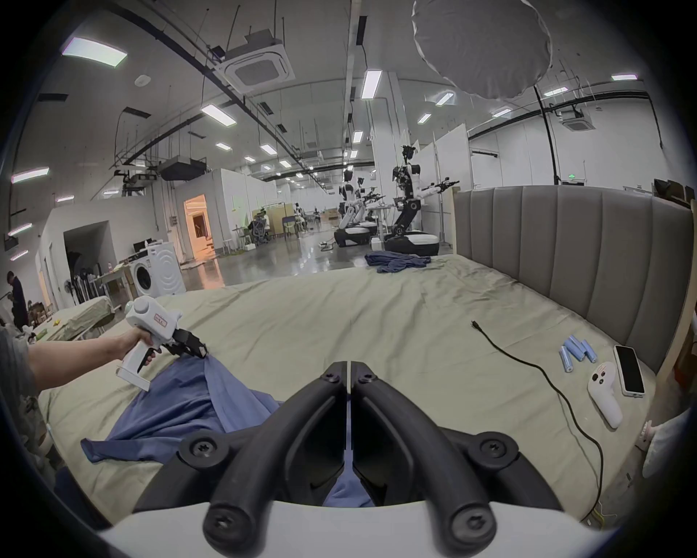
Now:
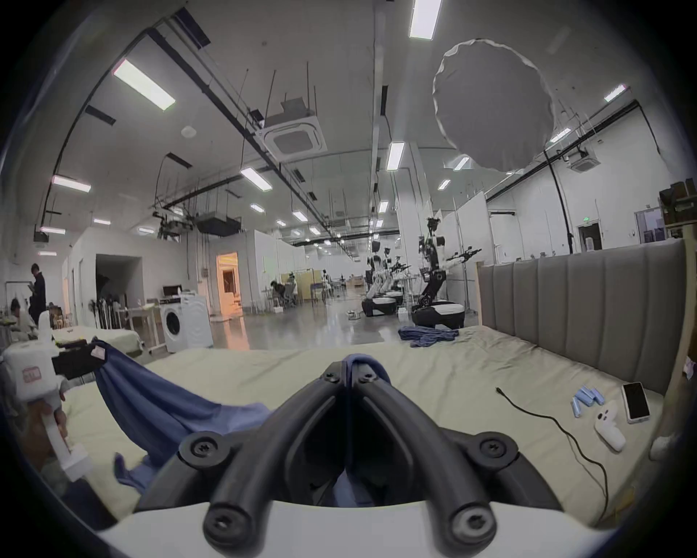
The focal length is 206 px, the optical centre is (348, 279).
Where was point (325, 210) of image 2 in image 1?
[295, 142]
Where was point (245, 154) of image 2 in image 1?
[206, 92]
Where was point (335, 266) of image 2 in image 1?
[308, 200]
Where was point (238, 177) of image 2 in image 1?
[199, 116]
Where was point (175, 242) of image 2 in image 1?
[140, 196]
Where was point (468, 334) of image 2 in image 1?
[441, 261]
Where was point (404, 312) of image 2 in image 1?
[377, 242]
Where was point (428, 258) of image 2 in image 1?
[402, 187]
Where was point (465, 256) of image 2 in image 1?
[442, 187]
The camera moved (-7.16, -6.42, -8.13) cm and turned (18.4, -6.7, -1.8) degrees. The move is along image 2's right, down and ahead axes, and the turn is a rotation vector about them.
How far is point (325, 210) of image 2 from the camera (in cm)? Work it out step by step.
In image 1: (295, 142)
Lens distortion: too large to triangulate
Estimated depth ≈ 932.2 cm
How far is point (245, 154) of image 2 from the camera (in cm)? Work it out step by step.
In image 1: (206, 92)
Lens distortion: too large to triangulate
Estimated depth ≈ 532.8 cm
